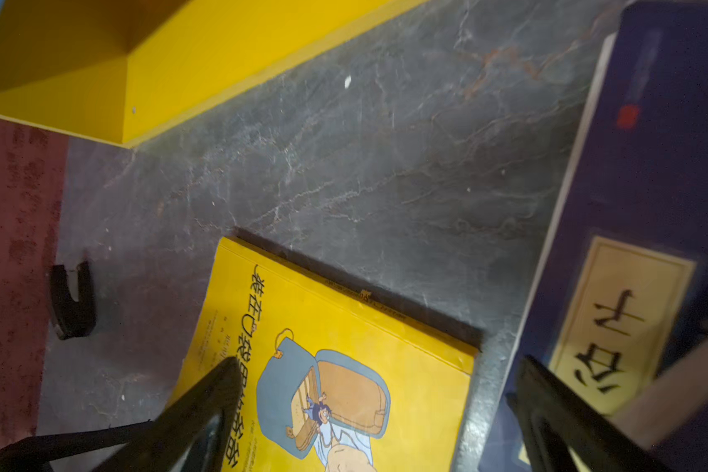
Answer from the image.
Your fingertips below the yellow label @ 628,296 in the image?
yes
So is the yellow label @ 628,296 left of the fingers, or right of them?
right
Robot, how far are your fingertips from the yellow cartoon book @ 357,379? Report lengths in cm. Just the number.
7.1
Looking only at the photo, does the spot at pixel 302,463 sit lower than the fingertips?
yes
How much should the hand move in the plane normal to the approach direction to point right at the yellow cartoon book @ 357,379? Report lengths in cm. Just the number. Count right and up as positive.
(-0.7, -5.9)
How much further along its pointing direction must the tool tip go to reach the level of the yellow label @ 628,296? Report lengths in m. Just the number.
0.016
